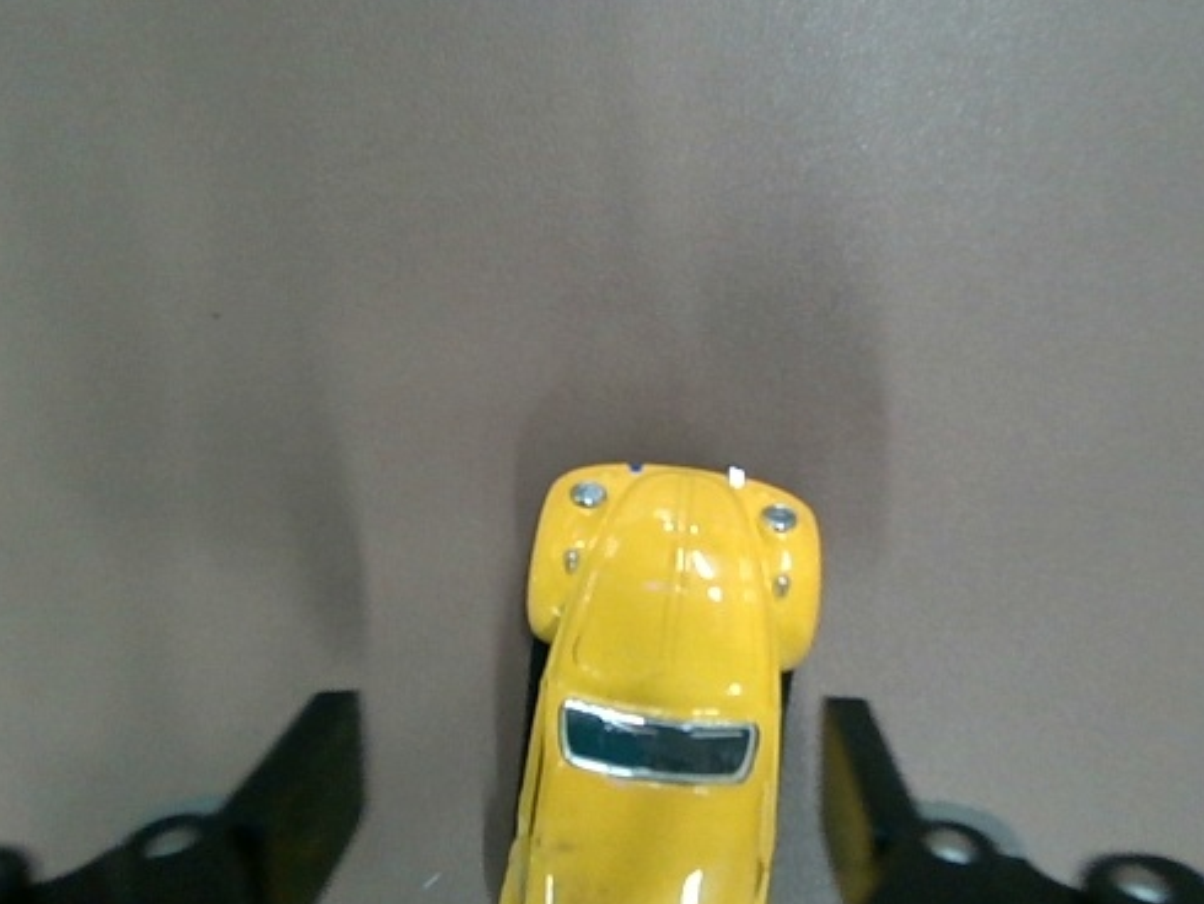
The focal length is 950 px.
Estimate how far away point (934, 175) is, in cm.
16.5
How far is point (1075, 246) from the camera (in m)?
0.166
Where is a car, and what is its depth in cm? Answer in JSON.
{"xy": [588, 740], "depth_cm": 13.3}
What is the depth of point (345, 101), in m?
0.164
